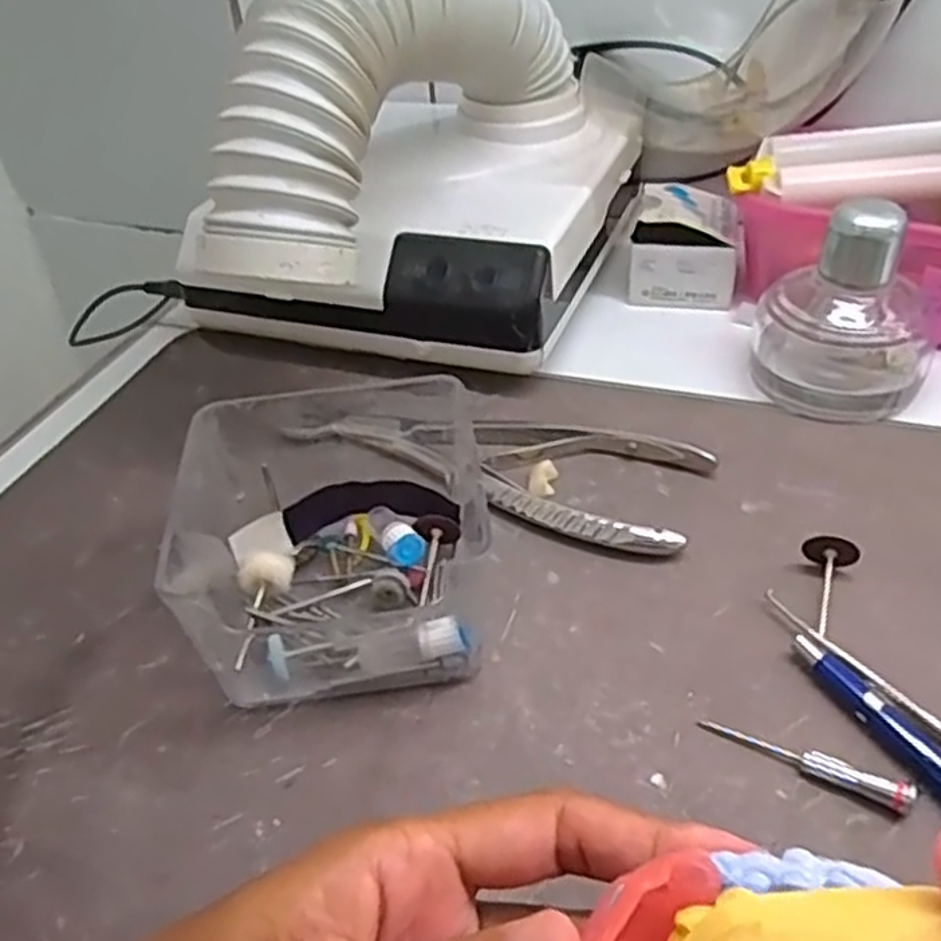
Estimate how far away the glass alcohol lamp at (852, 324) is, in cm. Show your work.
Opposite edges: (846, 200), (846, 423)
Real size parallel to the image plane ~ 9.6 cm
Apparent size = 423 - 200 = 223 px
Focal length ~ 870 px
Depth = focal length * real size / apparent size = 870 * 9.6 / 223 = 37.5 cm
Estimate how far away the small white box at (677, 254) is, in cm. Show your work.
Opposite edges: (684, 184), (684, 308)
Real size parallel to the image plane ~ 6.7 cm
Apparent size = 308 - 184 = 124 px
Depth = focal length * real size / apparent size = 870 * 6.7 / 124 = 47.0 cm
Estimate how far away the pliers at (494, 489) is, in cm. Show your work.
Opposite edges: (282, 429), (716, 467)
Real size parallel to the image plane ~ 18.4 cm
Apparent size = sqrt((716 - 282)**2 + (467 - 429)**2) = 436 px
Depth = focal length * real size / apparent size = 870 * 18.4 / 436 = 36.7 cm
